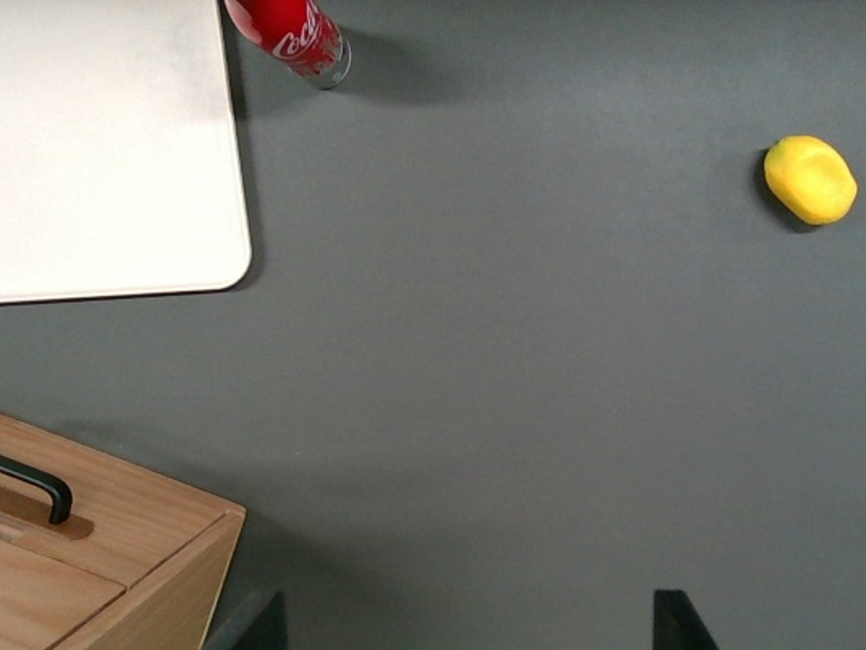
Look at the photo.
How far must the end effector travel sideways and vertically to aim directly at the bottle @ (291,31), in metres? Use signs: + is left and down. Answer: (+0.136, -0.261)
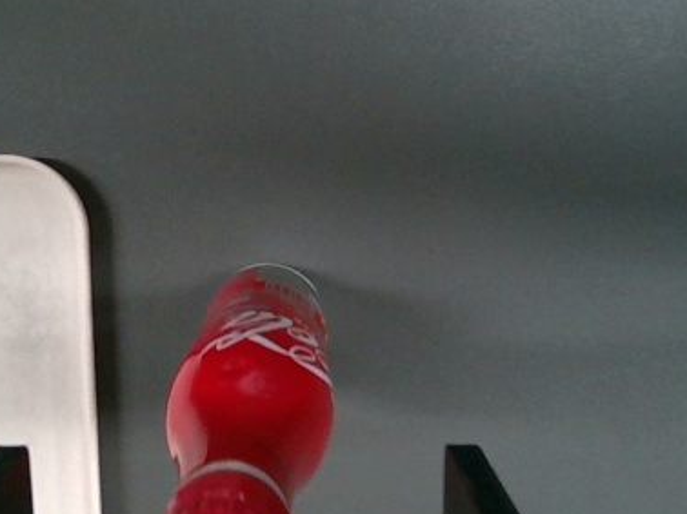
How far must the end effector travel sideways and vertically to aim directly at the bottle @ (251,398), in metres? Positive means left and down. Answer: (-0.004, -0.007)
